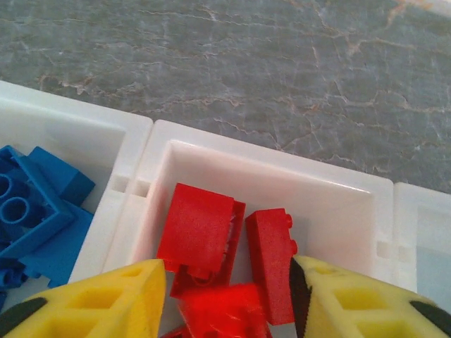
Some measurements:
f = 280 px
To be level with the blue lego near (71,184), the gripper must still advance 7.5 cm.
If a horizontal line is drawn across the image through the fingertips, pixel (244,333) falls below it.
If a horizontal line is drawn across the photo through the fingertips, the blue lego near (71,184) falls above it.
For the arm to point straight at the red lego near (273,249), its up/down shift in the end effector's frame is 4.0 cm down.
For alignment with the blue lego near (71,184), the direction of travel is left.
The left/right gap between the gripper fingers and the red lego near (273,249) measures 2.8 cm to the right.
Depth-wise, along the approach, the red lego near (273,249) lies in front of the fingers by 5.6 cm.
